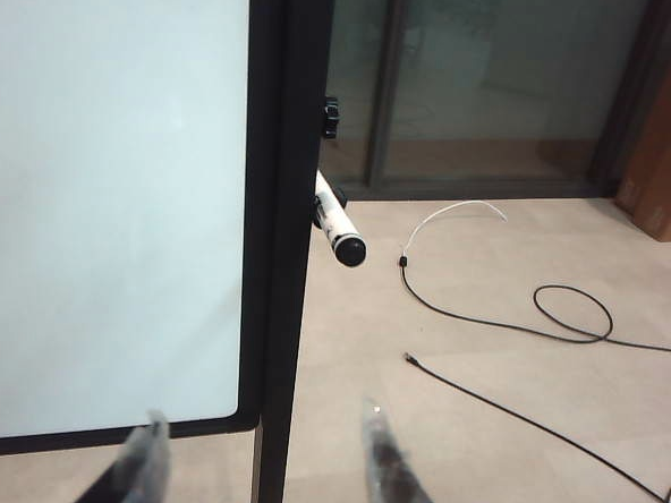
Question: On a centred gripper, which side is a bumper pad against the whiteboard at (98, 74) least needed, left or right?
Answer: right

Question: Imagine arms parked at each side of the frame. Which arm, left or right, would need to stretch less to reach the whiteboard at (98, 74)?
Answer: left

